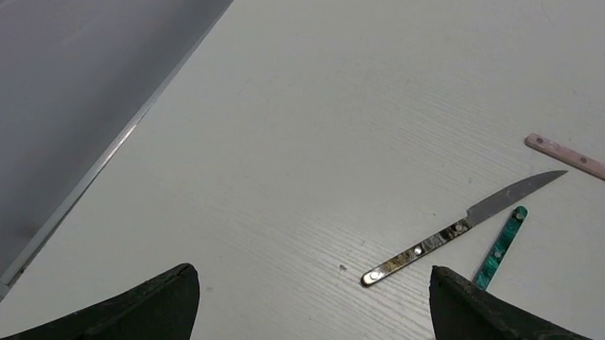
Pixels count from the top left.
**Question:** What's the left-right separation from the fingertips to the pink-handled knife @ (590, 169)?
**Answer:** right 26.3 cm

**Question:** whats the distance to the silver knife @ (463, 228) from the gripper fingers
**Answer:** 27.1 cm

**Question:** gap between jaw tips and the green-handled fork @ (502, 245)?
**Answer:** 28.4 cm

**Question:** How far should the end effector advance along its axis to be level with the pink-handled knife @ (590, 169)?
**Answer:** 22.1 cm

